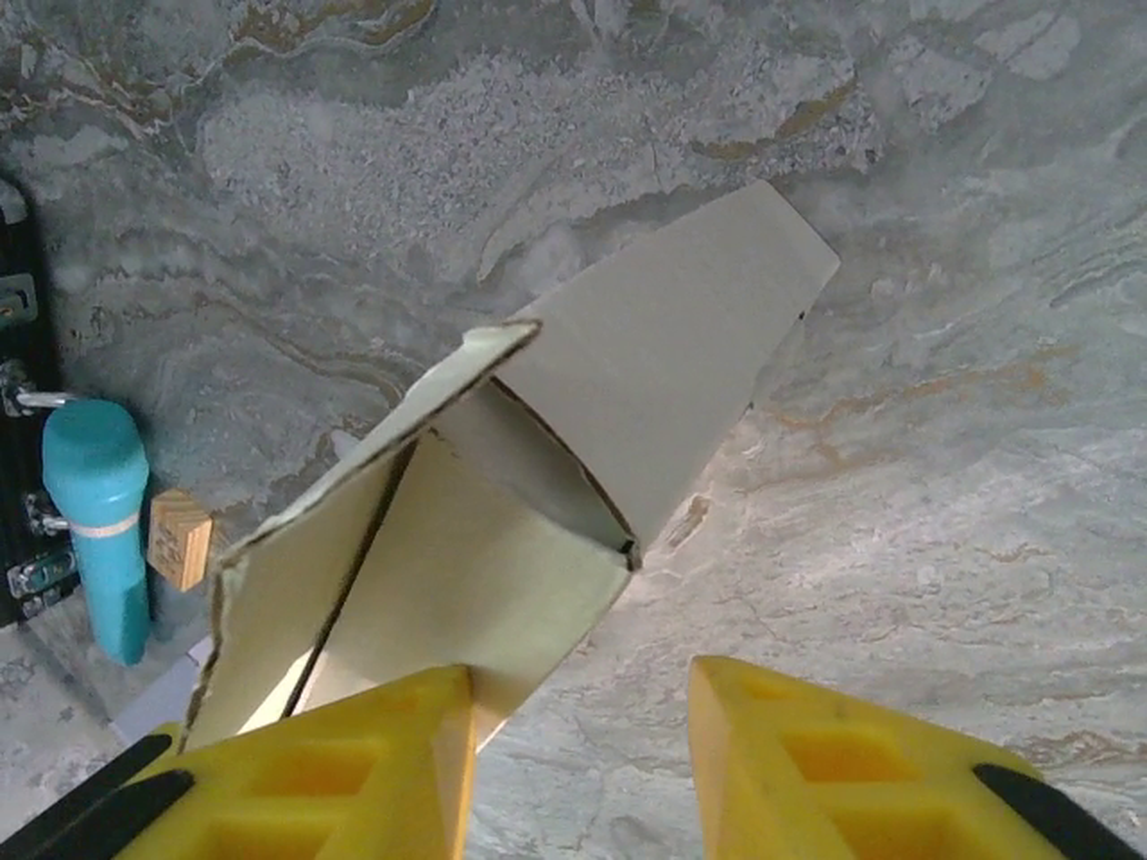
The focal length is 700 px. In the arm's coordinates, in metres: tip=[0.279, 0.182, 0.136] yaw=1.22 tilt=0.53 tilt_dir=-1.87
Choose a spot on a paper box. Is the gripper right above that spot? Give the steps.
Paper box: pixel (484, 527)
Where the gripper would land: (809, 381)
Gap right in the image ≈ -0.006 m
Gap up in the image ≈ 0.031 m, ignoring height (the point only appears below the landing spot because of the viewpoint)
Image right, in the arm's axes = (cos(yaw), sin(yaw)) = (cos(1.22), sin(1.22)) = (0.344, 0.939)
Image up, in the arm's axes = (-sin(yaw), cos(yaw)) = (-0.939, 0.344)
Move = gap right × image right + gap up × image up = -0.006 × (0.344, 0.939) + 0.031 × (-0.939, 0.344) = (-0.031, 0.005) m
New position = tip + move = (0.279, 0.182) + (-0.031, 0.005) = (0.248, 0.187) m
Distance to move = √((-0.031)² + 0.005²) = 0.031 m
Lined up (within 0.02 m)? 0.031 ≥ 0.02, so no
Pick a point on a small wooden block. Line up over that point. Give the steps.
Small wooden block: pixel (181, 524)
Where the gripper would land: (809, 381)
Gap right in the image ≈ -0.301 m
Gap up in the image ≈ -0.131 m
Image right, in the arm's axes = (cos(yaw), sin(yaw)) = (cos(1.22), sin(1.22)) = (0.344, 0.939)
Image up, in the arm's axes = (-sin(yaw), cos(yaw)) = (-0.939, 0.344)
Move = gap right × image right + gap up × image up = -0.301 × (0.344, 0.939) + (-0.131) × (-0.939, 0.344) = (0.019, -0.328) m
New position = tip + move = (0.279, 0.182) + (0.019, -0.328) = (0.298, -0.146) m
Distance to move = √(0.019² + (-0.328)²) = 0.329 m
Lined up before the move (within 0.02 m)? 0.329 ≥ 0.02, so no
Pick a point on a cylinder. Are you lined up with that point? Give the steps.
Cylinder: pixel (94, 447)
Where the gripper would land: (809, 381)
Gap right in the image ≈ -0.320 m
Gap up in the image ≈ -0.081 m
Image right, in the arm's axes = (cos(yaw), sin(yaw)) = (cos(1.22), sin(1.22)) = (0.344, 0.939)
Image up, in the arm's axes = (-sin(yaw), cos(yaw)) = (-0.939, 0.344)
Move = gap right × image right + gap up × image up = -0.320 × (0.344, 0.939) + (-0.081) × (-0.939, 0.344) = (-0.034, -0.328) m
New position = tip + move = (0.279, 0.182) + (-0.034, -0.328) = (0.245, -0.146) m
Distance to move = √((-0.034)² + (-0.328)²) = 0.330 m
Lined up (within 0.02 m)? 0.330 ≥ 0.02, so no
